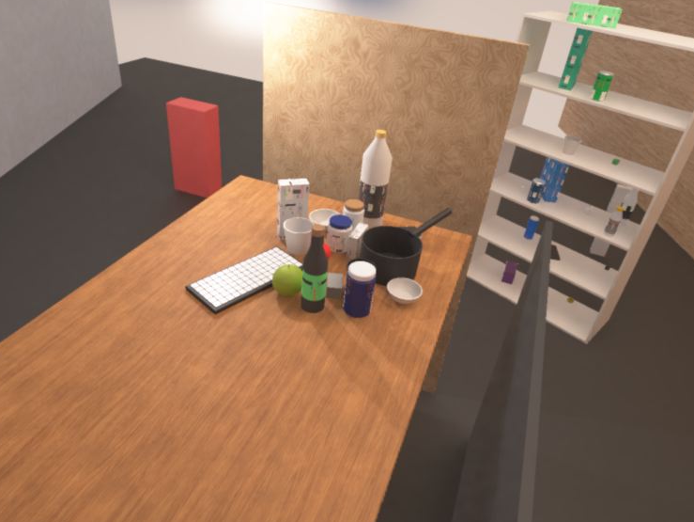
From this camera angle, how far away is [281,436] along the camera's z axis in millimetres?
966

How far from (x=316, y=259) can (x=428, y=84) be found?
81.5 centimetres

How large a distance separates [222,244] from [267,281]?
24.4 cm

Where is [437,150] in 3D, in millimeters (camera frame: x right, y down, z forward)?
(313, -382, 1761)

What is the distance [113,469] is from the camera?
0.881 meters

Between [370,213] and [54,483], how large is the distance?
3.512 feet

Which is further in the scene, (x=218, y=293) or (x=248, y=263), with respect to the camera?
(x=248, y=263)

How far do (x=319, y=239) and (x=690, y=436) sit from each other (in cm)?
211.2

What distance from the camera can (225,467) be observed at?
2.963 ft

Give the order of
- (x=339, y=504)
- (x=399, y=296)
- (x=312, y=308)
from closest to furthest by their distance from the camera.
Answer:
(x=339, y=504) → (x=312, y=308) → (x=399, y=296)

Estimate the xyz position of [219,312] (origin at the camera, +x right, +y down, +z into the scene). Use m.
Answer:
(-0.309, 0.125, 1.234)

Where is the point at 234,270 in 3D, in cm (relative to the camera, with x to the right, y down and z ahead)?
(-30.1, 2.5, 135.9)

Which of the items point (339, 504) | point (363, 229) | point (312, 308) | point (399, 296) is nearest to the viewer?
point (339, 504)

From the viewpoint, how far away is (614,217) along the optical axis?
7.988ft

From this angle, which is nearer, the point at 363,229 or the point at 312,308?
the point at 312,308

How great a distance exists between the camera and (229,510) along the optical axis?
2.761 feet

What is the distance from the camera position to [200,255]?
143.0cm

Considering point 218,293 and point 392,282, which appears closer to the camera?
point 218,293

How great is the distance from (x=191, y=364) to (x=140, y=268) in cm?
39.3

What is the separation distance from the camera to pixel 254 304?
1.277 m

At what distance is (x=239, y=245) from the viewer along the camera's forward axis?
4.892ft

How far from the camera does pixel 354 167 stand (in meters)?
1.908

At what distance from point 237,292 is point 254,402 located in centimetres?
33.7
